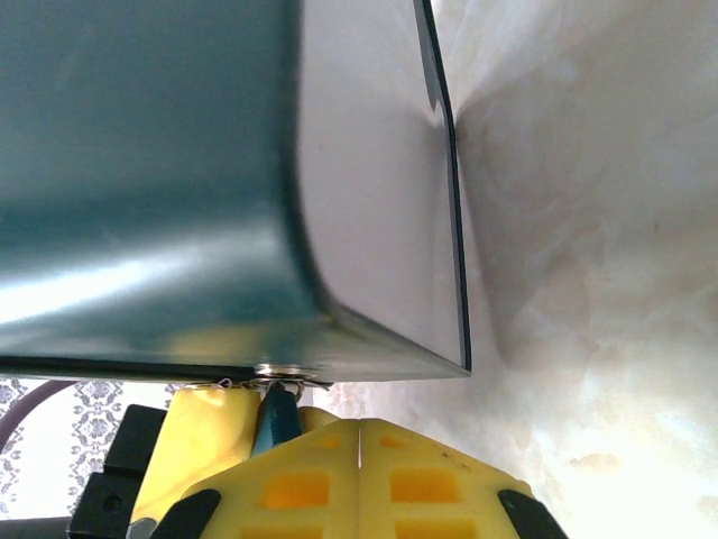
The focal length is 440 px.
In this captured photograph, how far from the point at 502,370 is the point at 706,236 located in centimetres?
9.3

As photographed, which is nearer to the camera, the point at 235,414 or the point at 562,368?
the point at 235,414

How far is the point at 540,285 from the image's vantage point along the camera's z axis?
15.1 centimetres

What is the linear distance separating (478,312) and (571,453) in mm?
70

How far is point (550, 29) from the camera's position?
0.14 m

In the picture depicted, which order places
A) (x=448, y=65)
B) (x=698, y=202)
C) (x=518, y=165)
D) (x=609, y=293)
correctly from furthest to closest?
(x=448, y=65)
(x=518, y=165)
(x=609, y=293)
(x=698, y=202)

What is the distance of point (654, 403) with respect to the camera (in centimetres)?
10.7

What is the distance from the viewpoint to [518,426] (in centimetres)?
16.3

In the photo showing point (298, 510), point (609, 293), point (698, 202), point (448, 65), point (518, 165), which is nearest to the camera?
point (298, 510)

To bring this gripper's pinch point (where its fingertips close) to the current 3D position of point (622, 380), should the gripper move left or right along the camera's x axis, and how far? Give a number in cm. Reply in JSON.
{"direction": "right", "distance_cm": 7.0}

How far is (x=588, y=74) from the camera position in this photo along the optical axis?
12.7cm

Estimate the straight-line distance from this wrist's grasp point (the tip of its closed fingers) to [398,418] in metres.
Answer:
0.21

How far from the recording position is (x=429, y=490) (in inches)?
2.81

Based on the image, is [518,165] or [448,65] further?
[448,65]

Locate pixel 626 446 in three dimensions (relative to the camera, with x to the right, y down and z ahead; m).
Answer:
(0.071, 0.045, 0.115)

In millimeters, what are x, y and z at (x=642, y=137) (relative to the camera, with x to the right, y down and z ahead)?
(71, -34, 110)

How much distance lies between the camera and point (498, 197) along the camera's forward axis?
0.17 m

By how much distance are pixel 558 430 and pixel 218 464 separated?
0.345 feet

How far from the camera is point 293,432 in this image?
10.0 cm

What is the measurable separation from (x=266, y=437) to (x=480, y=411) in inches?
4.72

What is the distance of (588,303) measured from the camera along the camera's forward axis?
0.13m

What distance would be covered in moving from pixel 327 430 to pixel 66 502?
79.9 cm

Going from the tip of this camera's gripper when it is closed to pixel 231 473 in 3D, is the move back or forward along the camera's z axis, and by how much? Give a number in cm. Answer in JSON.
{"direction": "back", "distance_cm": 2.4}

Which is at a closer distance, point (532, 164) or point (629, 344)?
point (629, 344)

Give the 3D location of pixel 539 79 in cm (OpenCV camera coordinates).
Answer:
(6.1, -6.7, 15.0)

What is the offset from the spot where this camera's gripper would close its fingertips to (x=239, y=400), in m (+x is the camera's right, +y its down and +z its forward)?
(-0.030, -0.004, 0.015)

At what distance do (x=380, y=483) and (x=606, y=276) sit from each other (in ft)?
0.30
